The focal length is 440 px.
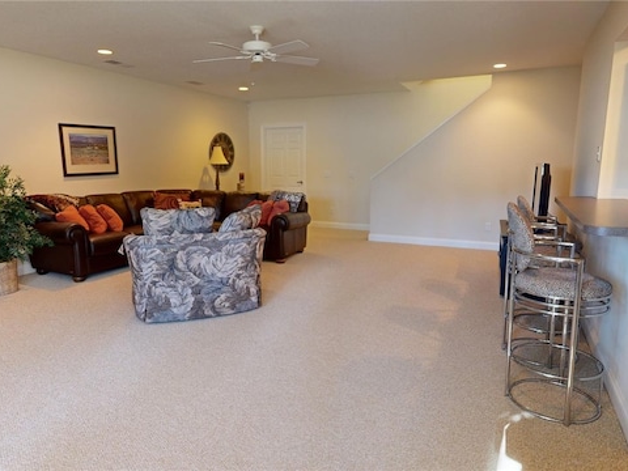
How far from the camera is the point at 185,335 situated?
129 inches

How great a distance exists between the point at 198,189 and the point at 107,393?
5.59 meters

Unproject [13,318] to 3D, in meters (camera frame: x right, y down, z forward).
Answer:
(-2.50, 0.69, 3.60)

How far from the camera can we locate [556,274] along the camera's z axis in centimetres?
242

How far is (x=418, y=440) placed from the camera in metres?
2.07

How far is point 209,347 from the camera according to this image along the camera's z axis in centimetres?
308

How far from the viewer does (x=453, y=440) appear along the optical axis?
6.81 ft

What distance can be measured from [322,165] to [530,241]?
20.9ft

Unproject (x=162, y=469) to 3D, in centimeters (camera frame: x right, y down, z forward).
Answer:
(-65, 100, 187)

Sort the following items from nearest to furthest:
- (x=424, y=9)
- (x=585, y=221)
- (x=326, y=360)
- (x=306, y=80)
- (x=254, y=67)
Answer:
(x=585, y=221) < (x=326, y=360) < (x=424, y=9) < (x=254, y=67) < (x=306, y=80)

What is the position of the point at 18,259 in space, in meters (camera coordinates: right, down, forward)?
(-3.10, 0.25, 4.53)

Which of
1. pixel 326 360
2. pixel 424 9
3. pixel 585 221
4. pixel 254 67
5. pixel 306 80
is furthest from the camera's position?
pixel 306 80

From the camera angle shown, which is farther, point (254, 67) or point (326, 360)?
point (254, 67)

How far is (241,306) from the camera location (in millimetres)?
3766

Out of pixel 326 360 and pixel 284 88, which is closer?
pixel 326 360

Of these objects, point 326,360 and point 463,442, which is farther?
point 326,360

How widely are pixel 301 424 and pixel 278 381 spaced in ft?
1.49

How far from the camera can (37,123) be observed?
16.5 feet

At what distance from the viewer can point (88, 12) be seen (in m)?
3.50

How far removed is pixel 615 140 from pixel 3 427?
421 centimetres

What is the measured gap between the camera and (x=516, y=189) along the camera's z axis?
20.3 ft

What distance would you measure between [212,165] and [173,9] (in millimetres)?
4640

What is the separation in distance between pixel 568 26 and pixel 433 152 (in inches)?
109
